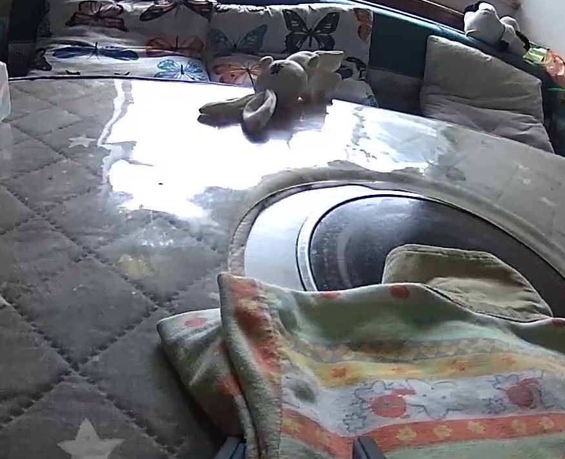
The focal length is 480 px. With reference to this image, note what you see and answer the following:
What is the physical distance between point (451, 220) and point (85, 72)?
1286mm

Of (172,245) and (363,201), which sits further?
(363,201)

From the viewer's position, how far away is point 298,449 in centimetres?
13.9

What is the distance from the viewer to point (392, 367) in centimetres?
19.7

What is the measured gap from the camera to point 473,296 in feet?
0.863

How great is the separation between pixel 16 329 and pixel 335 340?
144 mm

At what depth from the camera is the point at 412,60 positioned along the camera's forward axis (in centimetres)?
181.9

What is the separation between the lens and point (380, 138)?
0.483m

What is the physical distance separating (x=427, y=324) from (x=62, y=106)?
372mm

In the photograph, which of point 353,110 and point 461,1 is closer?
point 353,110

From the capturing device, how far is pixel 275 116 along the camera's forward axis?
1.530 feet

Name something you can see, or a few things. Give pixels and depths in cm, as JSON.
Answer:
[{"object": "printed towel", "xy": [461, 392], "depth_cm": 18.6}, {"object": "dark round inset", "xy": [364, 237], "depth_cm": 31.6}, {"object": "olive cloth", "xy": [461, 279], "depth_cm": 27.9}, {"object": "plush rabbit", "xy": [280, 88], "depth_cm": 47.3}]

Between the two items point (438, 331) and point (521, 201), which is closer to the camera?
point (438, 331)

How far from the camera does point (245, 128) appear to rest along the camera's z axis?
0.424m

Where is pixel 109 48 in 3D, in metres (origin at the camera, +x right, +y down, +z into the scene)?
(-0.551, -0.606, 1.408)

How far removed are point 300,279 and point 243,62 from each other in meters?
1.427

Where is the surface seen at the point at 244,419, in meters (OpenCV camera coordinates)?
(-0.013, 0.062, 0.149)

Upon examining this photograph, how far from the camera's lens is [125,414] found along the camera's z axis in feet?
0.543
